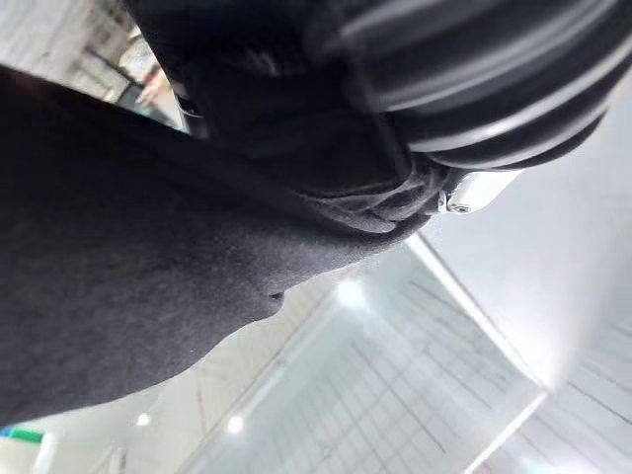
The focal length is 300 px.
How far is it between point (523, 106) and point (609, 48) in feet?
0.039

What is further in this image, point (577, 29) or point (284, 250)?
point (284, 250)

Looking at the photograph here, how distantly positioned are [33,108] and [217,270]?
37 mm

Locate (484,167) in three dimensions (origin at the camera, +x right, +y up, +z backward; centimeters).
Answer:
(3.3, 1.6, -6.2)

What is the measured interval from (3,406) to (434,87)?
0.268 feet

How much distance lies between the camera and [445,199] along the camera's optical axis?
0.279 feet

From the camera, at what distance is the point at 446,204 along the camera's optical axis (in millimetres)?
87

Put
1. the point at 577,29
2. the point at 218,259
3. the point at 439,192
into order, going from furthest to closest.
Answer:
the point at 439,192
the point at 218,259
the point at 577,29

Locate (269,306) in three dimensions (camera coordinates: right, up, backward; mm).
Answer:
(-14, -16, -78)

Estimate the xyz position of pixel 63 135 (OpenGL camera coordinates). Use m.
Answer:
(-0.039, 0.017, -0.045)

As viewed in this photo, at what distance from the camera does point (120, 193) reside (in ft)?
0.161

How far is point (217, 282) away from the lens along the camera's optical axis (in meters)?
0.064

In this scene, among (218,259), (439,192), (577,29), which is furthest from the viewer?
(439,192)

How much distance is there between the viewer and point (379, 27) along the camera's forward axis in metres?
0.045

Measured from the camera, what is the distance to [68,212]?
4.4cm

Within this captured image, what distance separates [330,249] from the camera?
0.068 metres

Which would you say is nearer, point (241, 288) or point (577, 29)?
point (577, 29)

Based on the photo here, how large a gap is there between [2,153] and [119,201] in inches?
0.57

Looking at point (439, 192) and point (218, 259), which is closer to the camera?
point (218, 259)

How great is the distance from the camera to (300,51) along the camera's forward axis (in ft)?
0.166

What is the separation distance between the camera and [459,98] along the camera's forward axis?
0.166 feet

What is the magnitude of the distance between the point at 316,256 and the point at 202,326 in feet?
0.098

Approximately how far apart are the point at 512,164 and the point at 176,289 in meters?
0.071
